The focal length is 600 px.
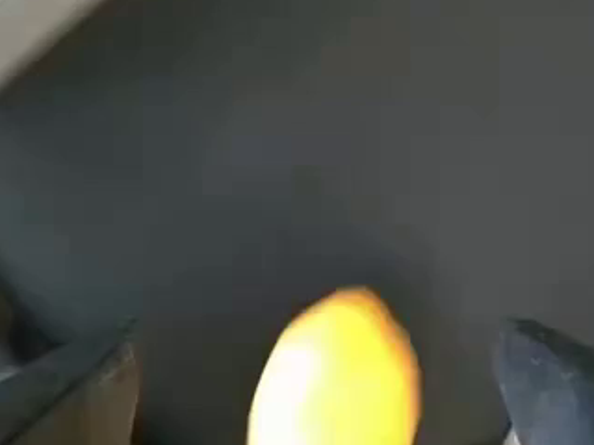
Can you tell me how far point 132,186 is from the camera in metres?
0.26

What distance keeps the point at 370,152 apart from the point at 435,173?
0.03 meters

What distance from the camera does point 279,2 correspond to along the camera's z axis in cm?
26.0

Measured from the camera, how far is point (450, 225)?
10.08 inches

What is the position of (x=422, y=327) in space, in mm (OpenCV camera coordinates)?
(52, 44, 255)

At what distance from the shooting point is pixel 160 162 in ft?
0.85

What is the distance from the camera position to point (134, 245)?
260 millimetres

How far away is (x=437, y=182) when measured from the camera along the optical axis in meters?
0.26

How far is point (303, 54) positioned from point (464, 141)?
7.8 centimetres

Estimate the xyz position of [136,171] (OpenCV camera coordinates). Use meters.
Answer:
(-0.071, -0.022, 0.260)

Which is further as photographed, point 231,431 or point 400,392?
point 231,431

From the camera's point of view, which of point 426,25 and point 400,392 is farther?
point 426,25

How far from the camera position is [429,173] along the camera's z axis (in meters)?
0.26

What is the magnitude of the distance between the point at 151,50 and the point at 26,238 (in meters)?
0.10

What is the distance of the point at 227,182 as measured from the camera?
0.26 metres

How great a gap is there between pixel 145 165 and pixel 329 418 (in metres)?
0.13

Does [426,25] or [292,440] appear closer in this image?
[292,440]

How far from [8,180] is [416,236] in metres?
0.18

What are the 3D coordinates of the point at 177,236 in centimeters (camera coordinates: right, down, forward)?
(-5.2, 0.6, 25.9)

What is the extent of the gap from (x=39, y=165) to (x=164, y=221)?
6.2 centimetres

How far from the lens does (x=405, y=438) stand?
0.739ft
